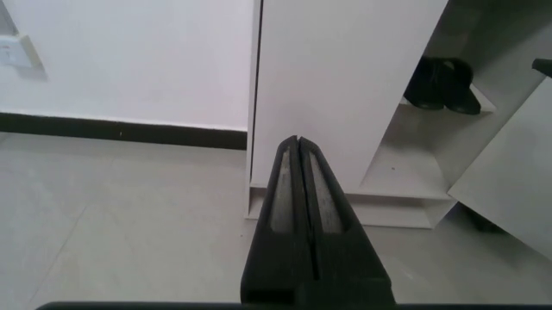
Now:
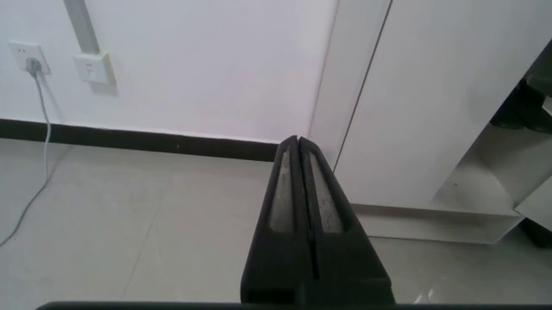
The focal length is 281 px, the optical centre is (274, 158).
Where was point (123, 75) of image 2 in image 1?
[49, 59]
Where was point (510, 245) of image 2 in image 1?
[451, 230]
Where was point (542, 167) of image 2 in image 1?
[471, 149]
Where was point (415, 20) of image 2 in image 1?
out of view
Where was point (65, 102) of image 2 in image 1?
out of view
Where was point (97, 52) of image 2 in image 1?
[15, 33]
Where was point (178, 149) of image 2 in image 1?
[118, 135]
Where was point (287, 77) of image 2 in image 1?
[218, 59]
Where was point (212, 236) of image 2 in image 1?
[141, 222]
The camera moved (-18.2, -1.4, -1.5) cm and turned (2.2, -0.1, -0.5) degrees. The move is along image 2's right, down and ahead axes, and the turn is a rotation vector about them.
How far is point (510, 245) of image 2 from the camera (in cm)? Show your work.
Same point in image 1: (451, 230)
Lens distortion: small
Corrected for the turn = (451, 230) rotated by (-2.2, 0.1, 0.5) degrees = (453, 243)
Disparity in x = 453 − 510 = -57 px
Pixels from centre = 453 − 274 = 179 px
Depth = (focal length × move right − pixels from centre × move ahead) / disparity = (281 × (-18.2) − 179 × (-1.5)) / (-57) = (-5114.2 − (-268.5)) / (-57) = -4845.7 / (-57) = 85.0 cm
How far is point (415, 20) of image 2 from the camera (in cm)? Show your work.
Same point in image 1: out of view, so can't triangulate
Estimated depth ≈ 40.7 cm
